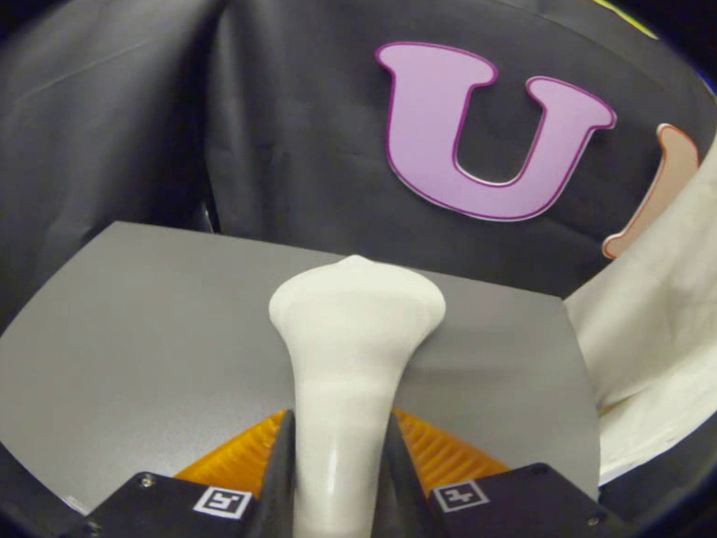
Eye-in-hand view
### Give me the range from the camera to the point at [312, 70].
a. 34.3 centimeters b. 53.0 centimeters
a

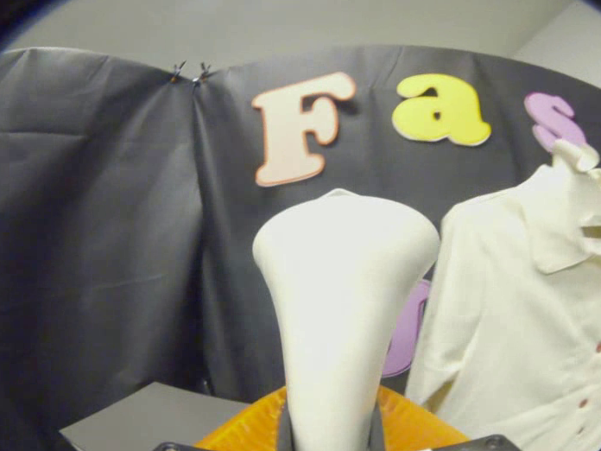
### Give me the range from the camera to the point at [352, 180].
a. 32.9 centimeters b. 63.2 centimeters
b

